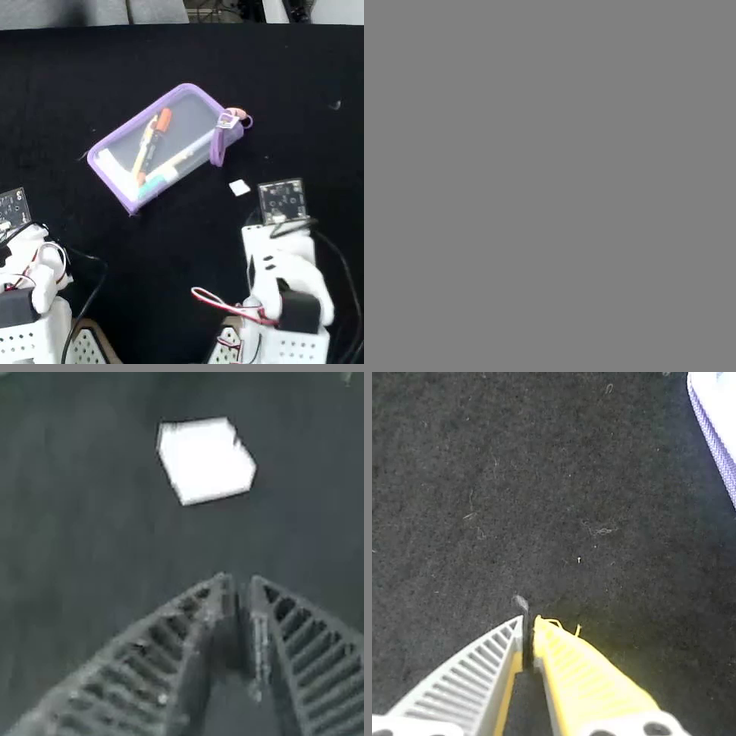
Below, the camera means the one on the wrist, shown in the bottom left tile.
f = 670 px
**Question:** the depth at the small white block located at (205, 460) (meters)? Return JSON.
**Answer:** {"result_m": 0.215}

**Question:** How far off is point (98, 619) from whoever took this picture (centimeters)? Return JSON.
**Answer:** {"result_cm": 20.0}

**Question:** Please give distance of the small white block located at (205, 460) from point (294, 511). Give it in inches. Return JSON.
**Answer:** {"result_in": 1.3}

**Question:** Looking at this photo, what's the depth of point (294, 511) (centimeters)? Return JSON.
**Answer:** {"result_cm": 21.0}

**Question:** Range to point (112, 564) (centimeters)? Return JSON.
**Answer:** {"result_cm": 20.4}

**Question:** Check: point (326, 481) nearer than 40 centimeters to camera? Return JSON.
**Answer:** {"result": true}

